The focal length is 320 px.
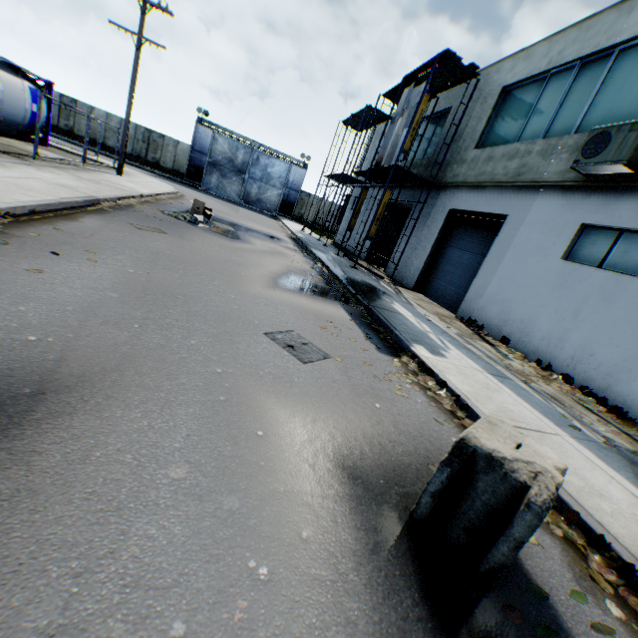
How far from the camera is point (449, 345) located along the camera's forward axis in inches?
302

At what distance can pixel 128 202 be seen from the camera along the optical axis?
11.0 meters

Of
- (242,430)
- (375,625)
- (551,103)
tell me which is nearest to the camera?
(375,625)

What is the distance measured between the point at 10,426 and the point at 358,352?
4478 mm

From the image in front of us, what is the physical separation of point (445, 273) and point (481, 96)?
7849 millimetres

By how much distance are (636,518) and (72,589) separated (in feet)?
16.5

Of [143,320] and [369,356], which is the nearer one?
[143,320]

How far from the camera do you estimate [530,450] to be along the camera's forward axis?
252 centimetres

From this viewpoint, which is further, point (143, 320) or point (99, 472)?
point (143, 320)

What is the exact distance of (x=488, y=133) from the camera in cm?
1313

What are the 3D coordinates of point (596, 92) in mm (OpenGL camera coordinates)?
(8016, 6548, -9211)

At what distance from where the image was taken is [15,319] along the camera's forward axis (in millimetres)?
3145

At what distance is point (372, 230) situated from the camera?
576 inches

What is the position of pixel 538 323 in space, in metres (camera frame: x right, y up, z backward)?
(6.23, -0.13, -9.04)

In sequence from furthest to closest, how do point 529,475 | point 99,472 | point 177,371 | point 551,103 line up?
point 551,103, point 177,371, point 529,475, point 99,472

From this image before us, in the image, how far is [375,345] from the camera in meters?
6.28

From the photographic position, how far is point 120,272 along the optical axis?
203 inches

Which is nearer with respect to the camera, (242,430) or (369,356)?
(242,430)

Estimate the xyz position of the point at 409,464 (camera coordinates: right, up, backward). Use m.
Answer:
(0.92, -1.47, -3.24)

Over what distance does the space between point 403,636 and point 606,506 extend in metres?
3.10

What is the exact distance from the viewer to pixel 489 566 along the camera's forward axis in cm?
217

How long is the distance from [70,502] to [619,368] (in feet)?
31.5

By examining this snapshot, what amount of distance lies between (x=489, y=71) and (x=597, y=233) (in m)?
10.0
